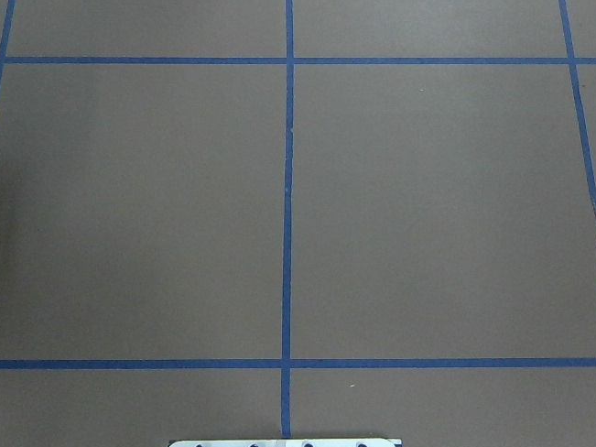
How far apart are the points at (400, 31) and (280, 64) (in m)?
0.181
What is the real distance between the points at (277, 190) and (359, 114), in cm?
15.6
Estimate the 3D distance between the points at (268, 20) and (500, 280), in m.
0.473
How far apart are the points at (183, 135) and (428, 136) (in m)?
0.329
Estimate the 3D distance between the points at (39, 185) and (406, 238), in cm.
47.9
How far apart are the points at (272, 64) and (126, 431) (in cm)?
49.5
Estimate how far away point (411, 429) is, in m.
0.734
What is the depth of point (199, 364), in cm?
76.0
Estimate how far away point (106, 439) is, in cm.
72.9
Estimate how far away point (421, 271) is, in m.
0.798
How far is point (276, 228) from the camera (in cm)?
81.8
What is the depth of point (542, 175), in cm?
84.8
